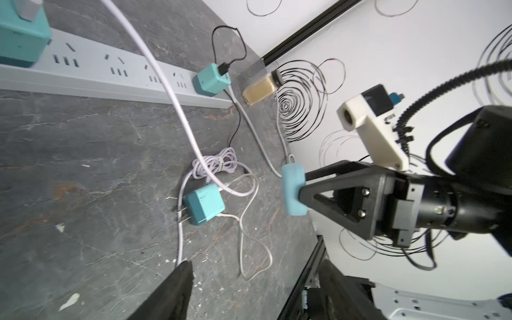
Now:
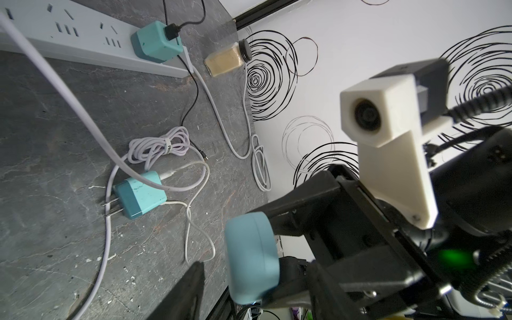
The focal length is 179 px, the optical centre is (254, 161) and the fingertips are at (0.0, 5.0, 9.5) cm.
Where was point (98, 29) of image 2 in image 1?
[172, 76]
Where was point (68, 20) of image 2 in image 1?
[155, 73]
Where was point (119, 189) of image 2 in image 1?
[189, 198]
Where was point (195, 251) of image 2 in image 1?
[249, 265]
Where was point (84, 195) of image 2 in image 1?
[164, 204]
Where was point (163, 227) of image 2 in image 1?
[221, 238]
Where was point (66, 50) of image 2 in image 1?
[154, 93]
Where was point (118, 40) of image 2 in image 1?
[184, 83]
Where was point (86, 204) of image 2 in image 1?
[165, 212]
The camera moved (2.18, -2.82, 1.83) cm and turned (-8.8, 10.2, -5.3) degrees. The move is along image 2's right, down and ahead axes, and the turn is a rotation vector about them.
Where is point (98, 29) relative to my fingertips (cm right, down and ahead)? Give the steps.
In image 1: (172, 76)
Lens distortion: small
With the camera's turn undone = (172, 76) rotated by (8.8, -10.2, 5.3) degrees = (130, 16)
Disparity in x = 130 − 98 = 32 px
Pixels from centre = 130 − 254 = -124 px
Depth = (focal length × move right − pixels from centre × move ahead) / disparity = (179 × 2.18 − (-124) × 1.83) / 32 = (390.22 − (-226.92)) / 32 = 617.14 / 32 = 19.3 cm
Right of the camera ≈ -16.8 cm
Down from the camera ≈ -13.4 cm
From the fingertips = (right, down, depth) − fingertips = (-16.8, -13.4, 19.3) − (0.0, 5.0, 9.5) = (-16.8, -18.4, 9.8) cm
Is that point where the fingertips would close? no
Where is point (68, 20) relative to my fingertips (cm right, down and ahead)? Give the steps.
In image 1: (155, 73)
Lens distortion: small
With the camera's turn undone = (155, 73) rotated by (8.8, -10.2, 5.3) degrees = (107, 7)
Disparity in x = 107 − 68 = 39 px
Pixels from centre = 107 − 254 = -147 px
Depth = (focal length × move right − pixels from centre × move ahead) / disparity = (179 × 2.18 − (-147) × 1.83) / 39 = (390.22 − (-269.01)) / 39 = 659.23 / 39 = 16.9 cm
Right of the camera ≈ -17.6 cm
Down from the camera ≈ -12.5 cm
From the fingertips = (right, down, depth) − fingertips = (-17.6, -12.5, 16.9) − (0.0, 5.0, 9.5) = (-17.6, -17.5, 7.4) cm
Is that point where the fingertips would close? no
